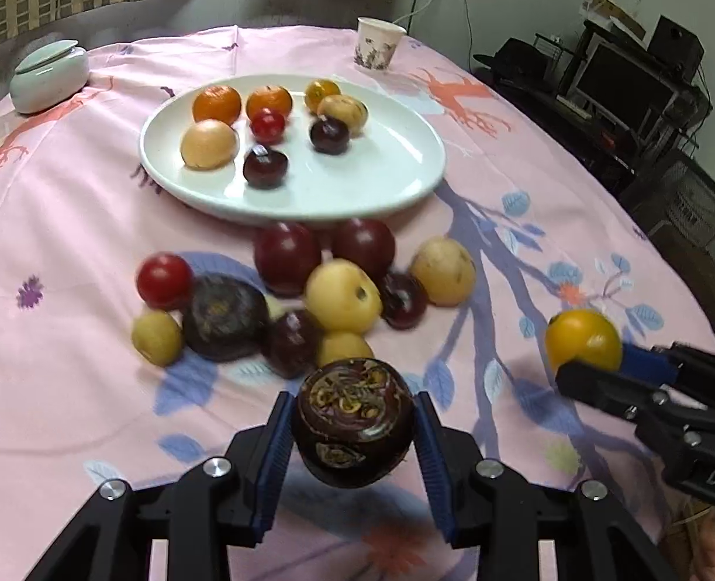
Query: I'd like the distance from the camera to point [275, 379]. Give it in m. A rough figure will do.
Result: Roughly 0.17 meters.
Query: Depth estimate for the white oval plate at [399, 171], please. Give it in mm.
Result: Roughly 297 millimeters.
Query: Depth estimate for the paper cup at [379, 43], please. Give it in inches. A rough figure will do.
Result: Roughly 17 inches.
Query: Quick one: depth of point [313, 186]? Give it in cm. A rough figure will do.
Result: Roughly 26 centimeters.
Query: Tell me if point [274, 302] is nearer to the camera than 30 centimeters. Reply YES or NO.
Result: YES.
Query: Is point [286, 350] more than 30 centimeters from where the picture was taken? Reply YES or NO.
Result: NO.
